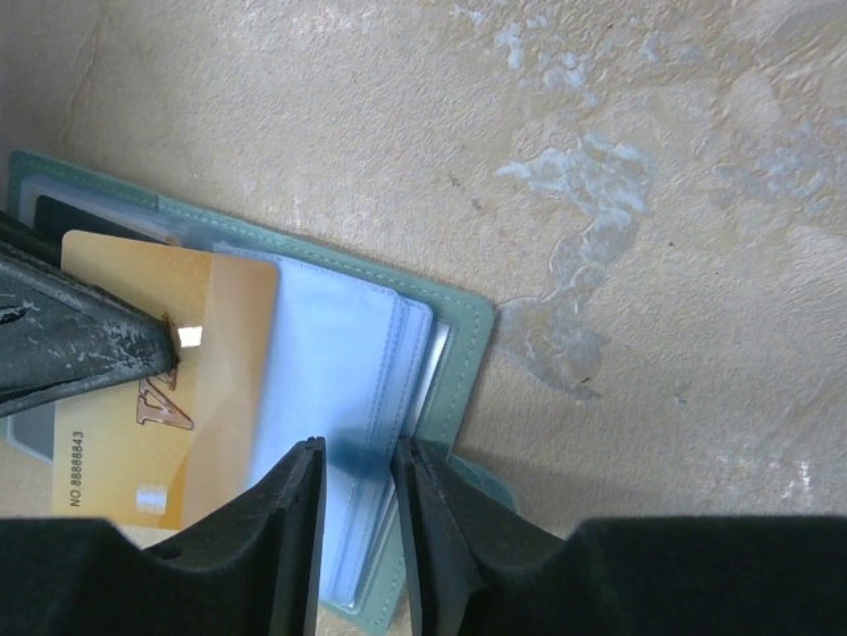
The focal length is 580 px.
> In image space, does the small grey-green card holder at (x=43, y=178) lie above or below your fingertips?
above
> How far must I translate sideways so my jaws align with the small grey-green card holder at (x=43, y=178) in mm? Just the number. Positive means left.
102
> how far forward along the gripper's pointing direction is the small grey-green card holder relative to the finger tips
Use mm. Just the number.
85
